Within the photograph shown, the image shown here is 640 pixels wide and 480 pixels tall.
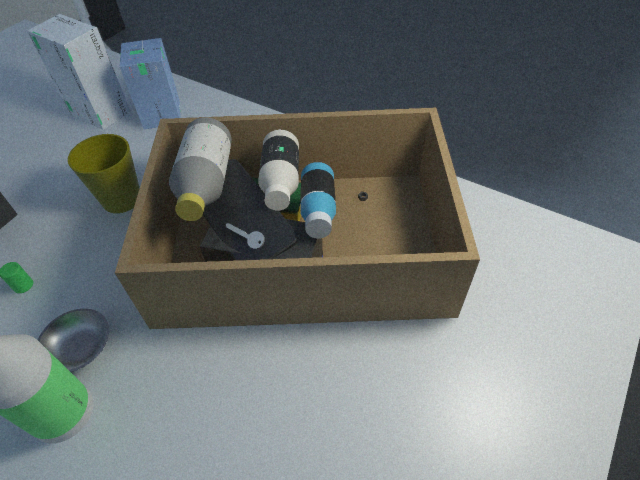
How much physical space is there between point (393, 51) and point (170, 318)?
237.6cm

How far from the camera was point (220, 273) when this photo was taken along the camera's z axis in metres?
0.509

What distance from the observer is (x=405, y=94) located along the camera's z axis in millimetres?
2352

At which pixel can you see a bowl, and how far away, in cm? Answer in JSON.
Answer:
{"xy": [76, 337], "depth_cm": 58.8}

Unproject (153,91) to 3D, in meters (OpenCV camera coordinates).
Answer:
(-0.274, -0.244, 0.795)

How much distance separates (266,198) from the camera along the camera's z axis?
576mm

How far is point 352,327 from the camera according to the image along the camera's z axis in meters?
0.590

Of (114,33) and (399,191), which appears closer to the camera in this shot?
(399,191)

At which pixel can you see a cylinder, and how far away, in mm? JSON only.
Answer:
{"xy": [16, 277], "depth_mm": 614}

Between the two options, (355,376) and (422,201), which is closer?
(355,376)

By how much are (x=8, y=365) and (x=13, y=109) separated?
662 millimetres

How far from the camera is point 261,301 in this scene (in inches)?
21.79

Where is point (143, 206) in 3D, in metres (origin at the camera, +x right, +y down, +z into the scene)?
(-0.206, -0.039, 0.564)

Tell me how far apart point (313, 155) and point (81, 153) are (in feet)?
1.084

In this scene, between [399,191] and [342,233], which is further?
[399,191]

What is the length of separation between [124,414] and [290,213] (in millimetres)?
321

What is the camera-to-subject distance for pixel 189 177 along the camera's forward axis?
0.547 metres

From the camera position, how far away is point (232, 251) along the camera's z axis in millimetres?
569

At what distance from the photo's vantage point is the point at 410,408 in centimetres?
52.6
